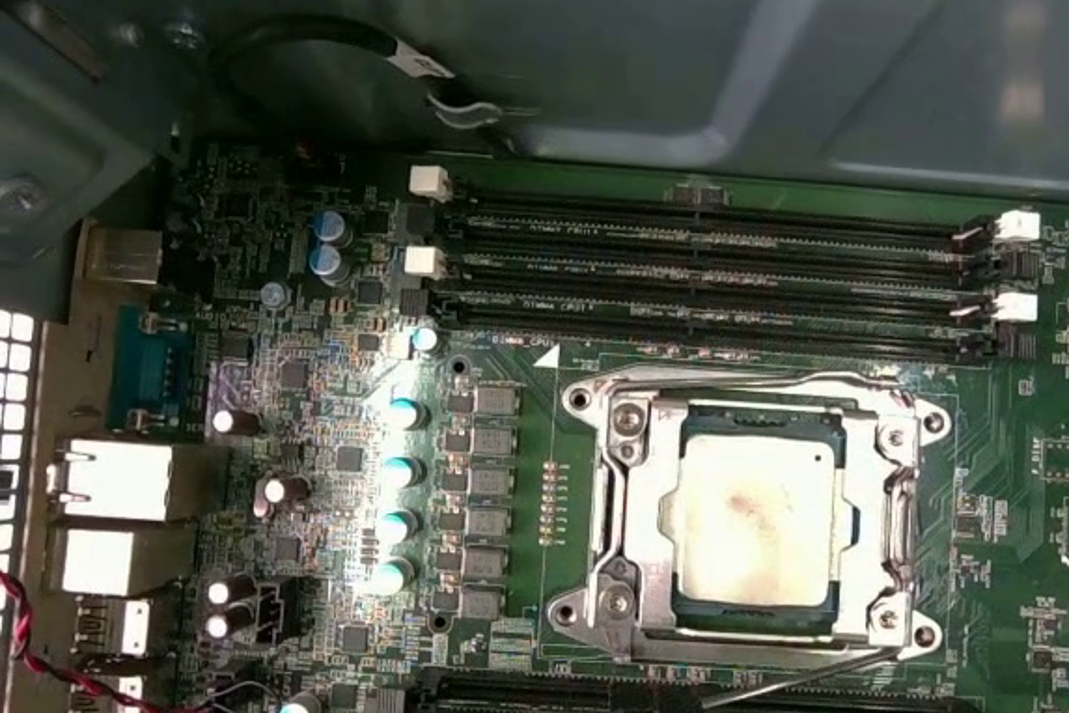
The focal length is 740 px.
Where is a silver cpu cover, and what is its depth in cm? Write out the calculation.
Location: (756, 495)
Endpoints: (594, 510), (915, 525)
Size in pixels = sqrt((915 - 594)^2 + (525 - 510)^2) = 321 px
Physical size ≈ 8.2 cm
Depth = focal length * physical size / size in pixels = 740 * 8.2 / 321 = 18.9 cm
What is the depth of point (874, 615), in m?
0.186
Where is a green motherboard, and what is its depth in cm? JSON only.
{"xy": [1055, 491], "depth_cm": 19.6}
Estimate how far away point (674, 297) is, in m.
0.192
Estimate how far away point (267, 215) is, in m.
0.196
